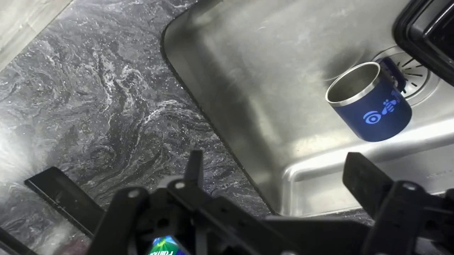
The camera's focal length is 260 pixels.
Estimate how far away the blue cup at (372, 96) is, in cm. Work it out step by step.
Actual size ≈ 12.8 cm
Edges: (350, 69), (400, 131)
Size in pixels = sqrt((400 - 350)^2 + (131 - 69)^2) = 80 px
Depth = focal length * actual size / size in pixels = 260 * 12.8 / 80 = 41.6 cm
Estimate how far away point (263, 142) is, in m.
0.554
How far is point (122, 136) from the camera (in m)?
0.461
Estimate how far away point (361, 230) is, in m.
0.091
